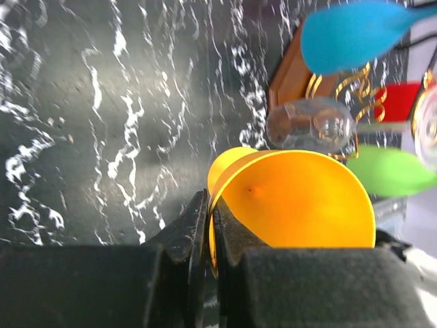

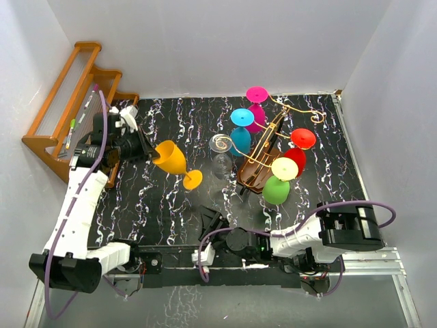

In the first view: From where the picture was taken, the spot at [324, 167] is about one hundred forty-four millimetres away.
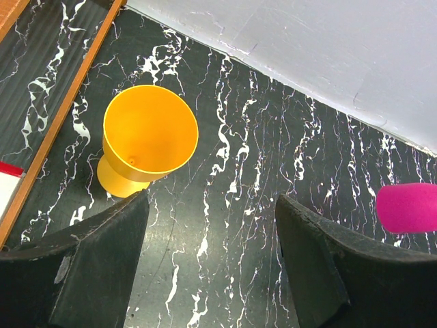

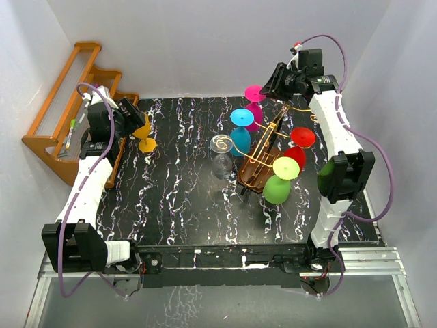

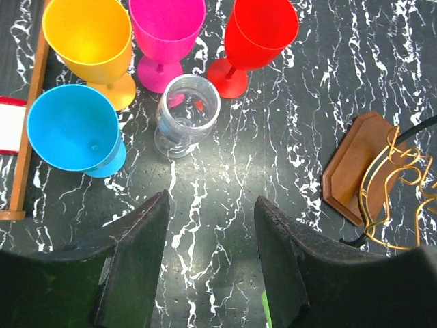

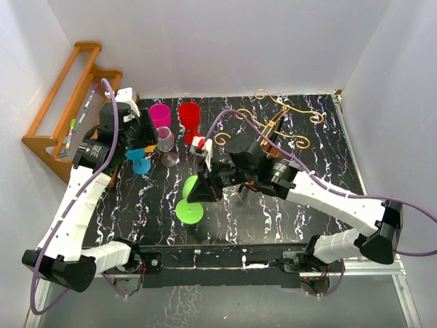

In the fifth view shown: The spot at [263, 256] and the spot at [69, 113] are two hundred seventy-six millimetres apart.
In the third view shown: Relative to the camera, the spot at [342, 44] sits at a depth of four hundred eighty-six millimetres.
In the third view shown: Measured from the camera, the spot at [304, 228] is one hundred millimetres away.
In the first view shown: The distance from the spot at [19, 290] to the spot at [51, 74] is three hundred forty millimetres.
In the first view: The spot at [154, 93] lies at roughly three hundred sixty-six millimetres from the camera.
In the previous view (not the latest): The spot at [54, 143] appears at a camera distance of two hundred ninety-six millimetres.
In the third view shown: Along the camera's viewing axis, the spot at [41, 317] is sixty-three millimetres out.
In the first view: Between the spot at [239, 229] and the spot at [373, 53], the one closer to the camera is the spot at [239, 229].
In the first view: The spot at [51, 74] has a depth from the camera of three hundred three millimetres.
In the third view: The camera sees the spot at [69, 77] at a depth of three hundred seventy-two millimetres.
